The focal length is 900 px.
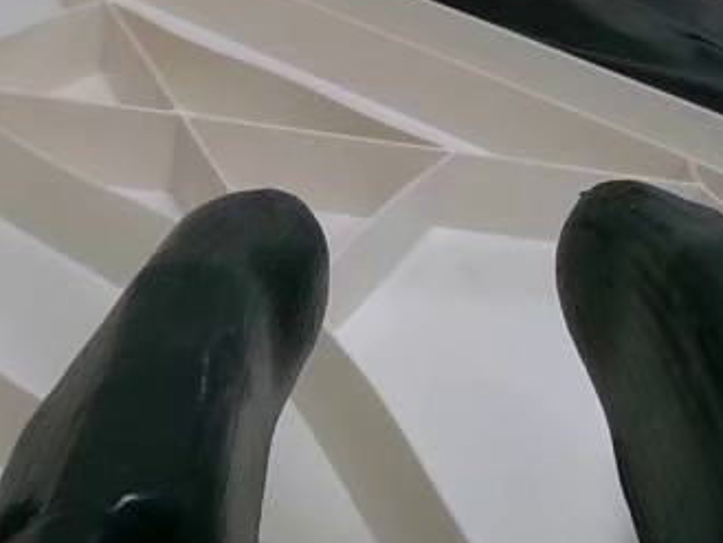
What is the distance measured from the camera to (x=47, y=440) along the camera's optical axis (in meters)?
0.06

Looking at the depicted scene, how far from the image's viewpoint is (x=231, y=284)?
0.07m

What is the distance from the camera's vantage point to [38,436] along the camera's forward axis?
65mm

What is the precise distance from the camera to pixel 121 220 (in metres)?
0.20

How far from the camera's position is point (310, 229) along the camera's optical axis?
9.7cm

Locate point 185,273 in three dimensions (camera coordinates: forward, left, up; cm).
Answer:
(7.5, 1.5, 0.0)

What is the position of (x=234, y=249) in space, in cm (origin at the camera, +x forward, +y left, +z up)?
(8.2, 1.2, 0.2)

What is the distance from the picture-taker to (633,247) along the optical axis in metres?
0.08

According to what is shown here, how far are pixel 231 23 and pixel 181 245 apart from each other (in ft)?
0.95

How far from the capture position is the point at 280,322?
8.2 centimetres

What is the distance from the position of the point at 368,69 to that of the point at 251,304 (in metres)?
0.27

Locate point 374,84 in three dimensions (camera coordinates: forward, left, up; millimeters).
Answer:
(326, -5, 69)

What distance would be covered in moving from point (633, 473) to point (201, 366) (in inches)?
1.64

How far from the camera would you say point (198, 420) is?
62 millimetres

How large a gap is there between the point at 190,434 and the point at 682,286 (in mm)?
40

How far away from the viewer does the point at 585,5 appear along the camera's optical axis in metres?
0.54
